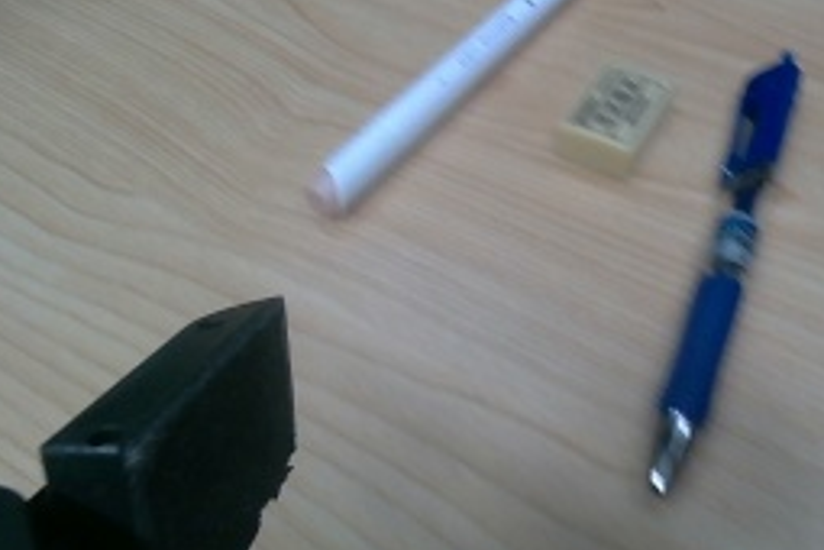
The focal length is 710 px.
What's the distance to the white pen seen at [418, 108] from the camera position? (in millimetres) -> 201 millimetres.
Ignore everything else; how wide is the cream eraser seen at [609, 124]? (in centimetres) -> 2.2 centimetres.
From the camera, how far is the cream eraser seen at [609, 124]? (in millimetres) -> 193 millimetres.
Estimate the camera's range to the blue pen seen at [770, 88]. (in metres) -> 0.204 metres.
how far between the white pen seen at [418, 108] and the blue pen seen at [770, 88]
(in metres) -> 0.103 metres.
